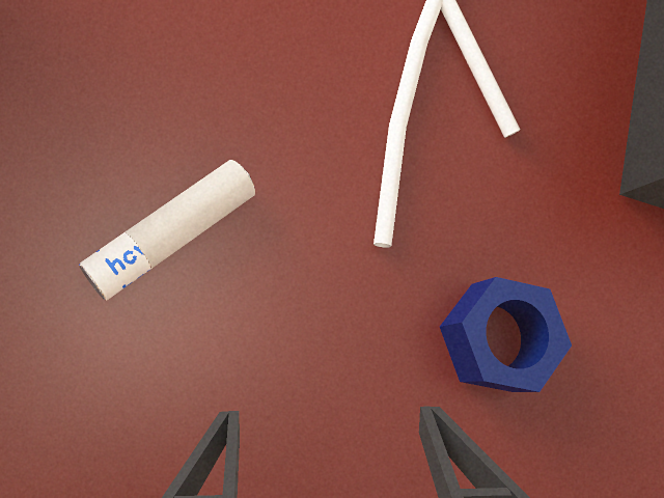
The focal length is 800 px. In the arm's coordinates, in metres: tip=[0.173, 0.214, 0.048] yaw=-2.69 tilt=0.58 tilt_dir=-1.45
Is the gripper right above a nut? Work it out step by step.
Nut: pixel (532, 327)
Spot straight below the gripper: (269, 414)
Error right in the picture ≈ 0.067 m
Error up in the picture ≈ 0.020 m
Picture right, in the arm's axes = (cos(yaw), sin(yaw)) = (cos(-2.69), sin(-2.69)) = (-0.900, -0.436)
Picture up, in the arm's axes = (-sin(yaw), cos(yaw)) = (0.436, -0.900)
Move = error right × picture right + error up × picture up = 0.067 × (-0.900, -0.436) + 0.020 × (0.436, -0.900) = (-0.052, -0.047) m
Goal = tip + move = (0.173, 0.214) + (-0.052, -0.047) = (0.121, 0.167) m
Length of the move = √((-0.052)² + (-0.047)²) = 0.070 m
Lined up (within 0.02 m)? 0.070 ≥ 0.02, so no
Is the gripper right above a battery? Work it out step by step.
Battery: pixel (167, 229)
Spot straight below the gripper: (269, 414)
Error right in the picture ≈ -0.026 m
Error up in the picture ≈ 0.043 m
Picture right, in the arm's axes = (cos(yaw), sin(yaw)) = (cos(-2.69), sin(-2.69)) = (-0.900, -0.436)
Picture up, in the arm's axes = (-sin(yaw), cos(yaw)) = (0.436, -0.900)
Move = error right × picture right + error up × picture up = -0.026 × (-0.900, -0.436) + 0.043 × (0.436, -0.900) = (0.042, -0.027) m
Goal = tip + move = (0.173, 0.214) + (0.042, -0.027) = (0.215, 0.187) m
Length of the move = √(0.042² + (-0.027)²) = 0.050 m
Lined up (within 0.02 m)? 0.050 ≥ 0.02, so no
